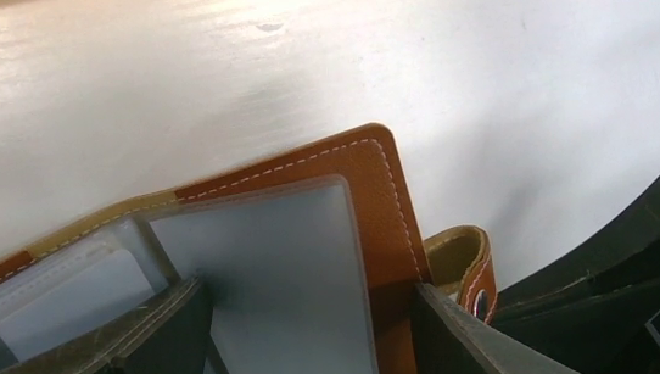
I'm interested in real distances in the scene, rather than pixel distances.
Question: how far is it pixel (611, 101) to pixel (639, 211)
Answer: 14.6 cm

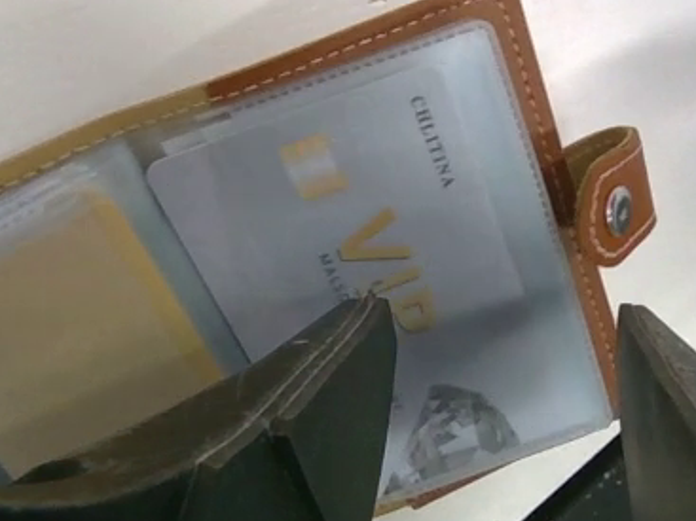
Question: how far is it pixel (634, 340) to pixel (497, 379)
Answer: 6.1 cm

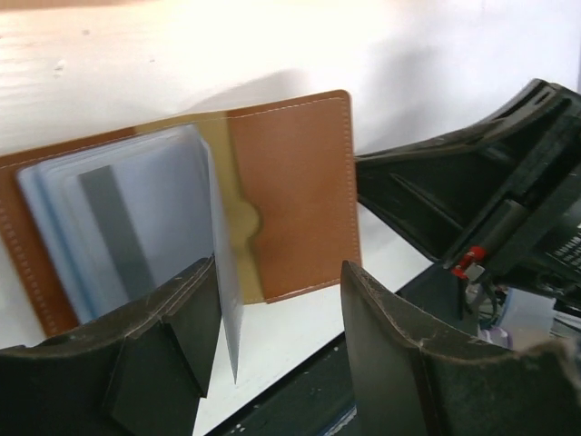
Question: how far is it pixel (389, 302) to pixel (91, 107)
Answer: 13.3 cm

